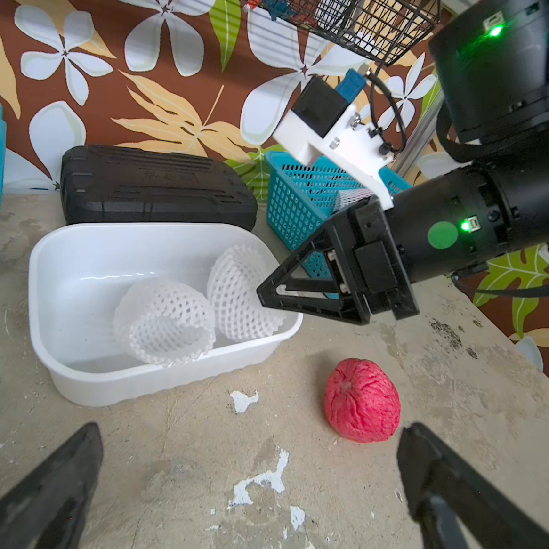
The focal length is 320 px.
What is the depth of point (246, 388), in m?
0.324
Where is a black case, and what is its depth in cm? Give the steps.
Position in the image: (119, 182)
Edge pixels: (62, 183), (249, 190)
Apparent span = sqrt((249 - 62)^2 + (190 - 183)^2) = 187 px
Physical span ≈ 23.9 cm
Depth = focal length * physical span / apparent span = 320 * 23.9 / 187 = 40.9 cm
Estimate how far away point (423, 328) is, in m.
0.505
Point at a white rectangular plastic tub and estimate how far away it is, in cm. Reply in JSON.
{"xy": [87, 261], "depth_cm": 33.0}
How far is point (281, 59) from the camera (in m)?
0.486
